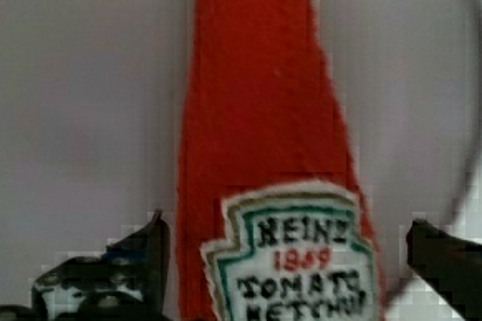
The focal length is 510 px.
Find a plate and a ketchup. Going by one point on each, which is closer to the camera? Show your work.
Plate: at (20, 113), depth ≈ 21.9 cm
Ketchup: at (269, 128), depth ≈ 17.9 cm
Comparison: 17.9 < 21.9
Closer to the camera: ketchup
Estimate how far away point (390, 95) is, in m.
0.220
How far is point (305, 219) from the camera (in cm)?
17.5
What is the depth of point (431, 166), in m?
0.219
